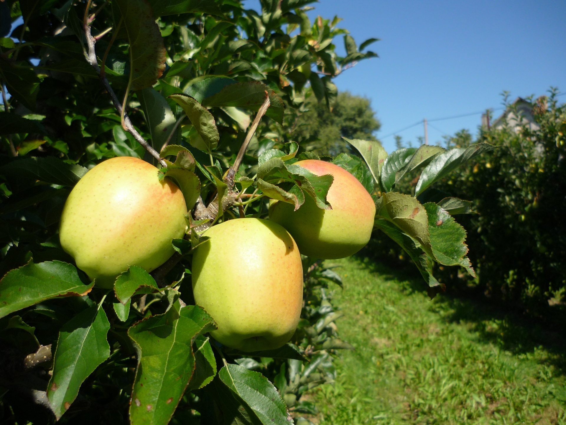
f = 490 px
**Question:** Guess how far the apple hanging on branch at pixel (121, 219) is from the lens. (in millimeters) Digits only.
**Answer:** 302

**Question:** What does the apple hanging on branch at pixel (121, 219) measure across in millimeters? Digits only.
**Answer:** 77

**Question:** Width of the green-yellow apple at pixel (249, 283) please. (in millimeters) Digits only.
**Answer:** 70

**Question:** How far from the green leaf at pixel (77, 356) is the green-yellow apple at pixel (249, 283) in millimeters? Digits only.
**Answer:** 108

